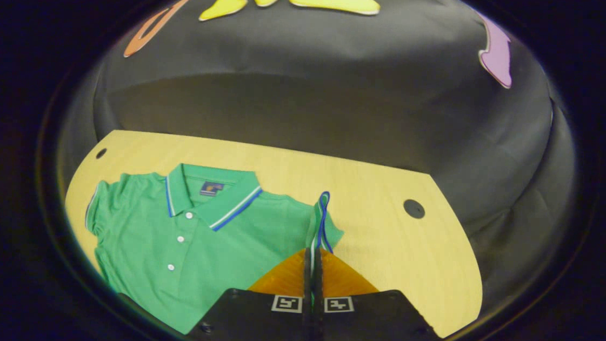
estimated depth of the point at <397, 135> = 30.7 cm
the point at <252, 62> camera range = 22.5 cm
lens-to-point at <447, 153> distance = 30.6 cm
